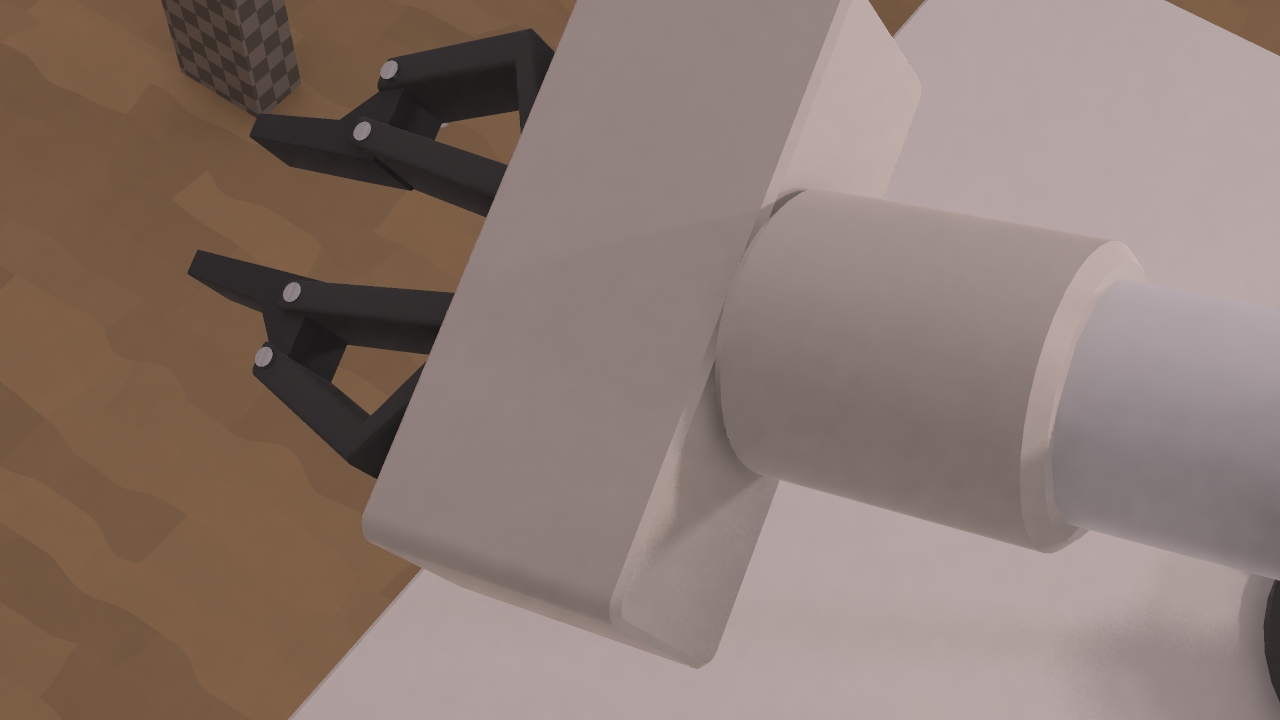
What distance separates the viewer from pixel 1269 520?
280 mm

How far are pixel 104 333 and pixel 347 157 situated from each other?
1.536 m

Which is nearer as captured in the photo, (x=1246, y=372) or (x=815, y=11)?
(x=1246, y=372)

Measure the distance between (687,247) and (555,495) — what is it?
0.051 meters

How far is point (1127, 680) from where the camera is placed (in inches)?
26.14

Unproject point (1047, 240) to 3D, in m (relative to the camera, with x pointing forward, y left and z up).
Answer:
(0.308, -0.068, 0.020)

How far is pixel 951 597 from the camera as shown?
0.681m

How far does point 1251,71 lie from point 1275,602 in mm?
275

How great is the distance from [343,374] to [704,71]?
152.3 centimetres

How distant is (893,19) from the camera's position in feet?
6.948

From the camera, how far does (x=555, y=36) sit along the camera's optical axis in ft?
6.872

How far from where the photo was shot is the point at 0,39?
6.818ft

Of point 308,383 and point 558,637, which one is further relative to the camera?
point 558,637

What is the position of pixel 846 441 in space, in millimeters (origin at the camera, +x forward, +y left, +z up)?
(313, -35, -14)

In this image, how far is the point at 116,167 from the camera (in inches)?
77.91

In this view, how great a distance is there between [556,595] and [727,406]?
4.5cm

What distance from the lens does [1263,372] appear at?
0.922ft

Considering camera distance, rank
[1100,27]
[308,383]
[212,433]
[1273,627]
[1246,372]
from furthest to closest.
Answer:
[212,433] → [1100,27] → [1273,627] → [308,383] → [1246,372]

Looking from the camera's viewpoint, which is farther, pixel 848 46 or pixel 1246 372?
pixel 848 46

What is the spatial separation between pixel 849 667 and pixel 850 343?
377 millimetres

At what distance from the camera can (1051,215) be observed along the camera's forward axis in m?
0.781

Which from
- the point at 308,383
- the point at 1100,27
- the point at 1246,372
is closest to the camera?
the point at 1246,372

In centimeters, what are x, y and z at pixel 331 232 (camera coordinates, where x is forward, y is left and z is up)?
(193.6, 32.5, 13.4)
